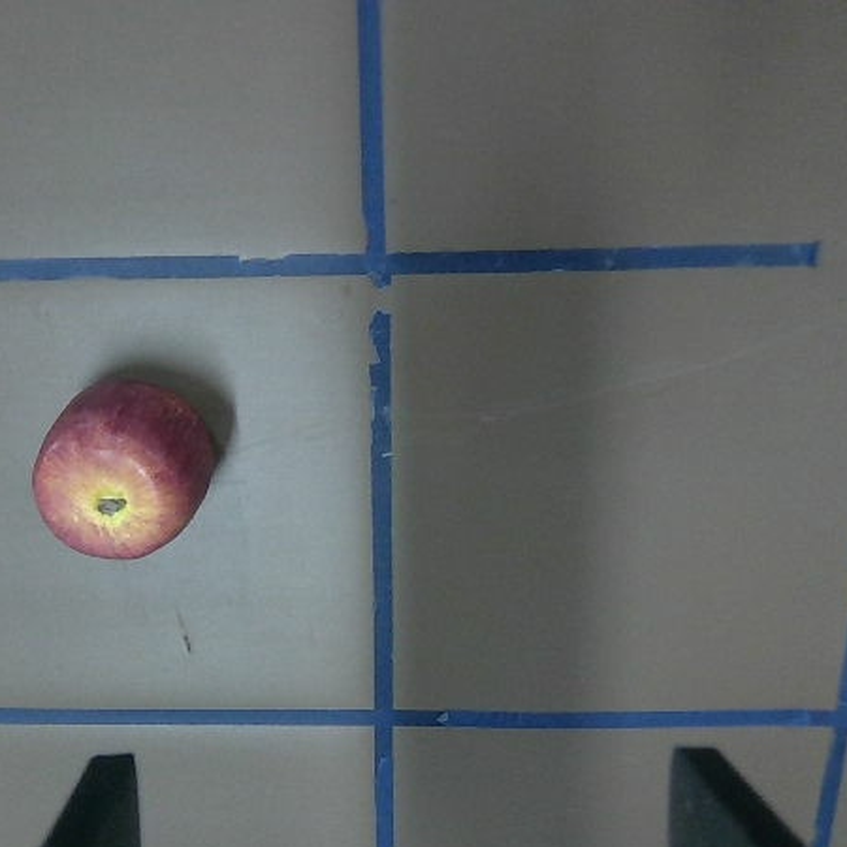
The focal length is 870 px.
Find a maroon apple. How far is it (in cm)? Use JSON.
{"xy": [127, 460], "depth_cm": 35.9}
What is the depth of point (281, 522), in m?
0.44
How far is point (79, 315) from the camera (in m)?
0.41
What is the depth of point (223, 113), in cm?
37.8
